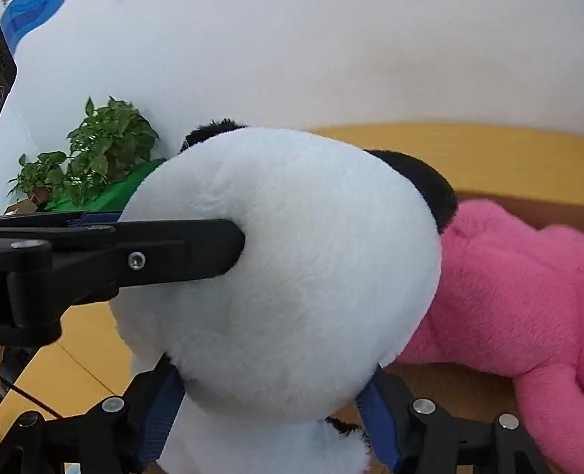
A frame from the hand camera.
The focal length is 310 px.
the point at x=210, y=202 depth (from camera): 10.0 centimeters
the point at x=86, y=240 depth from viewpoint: 7.1 centimeters
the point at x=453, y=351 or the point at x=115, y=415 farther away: the point at x=453, y=351
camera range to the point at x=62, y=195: 121.0 centimeters
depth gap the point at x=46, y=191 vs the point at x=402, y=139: 84.2 centimeters
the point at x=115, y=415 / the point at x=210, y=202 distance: 7.2 centimeters
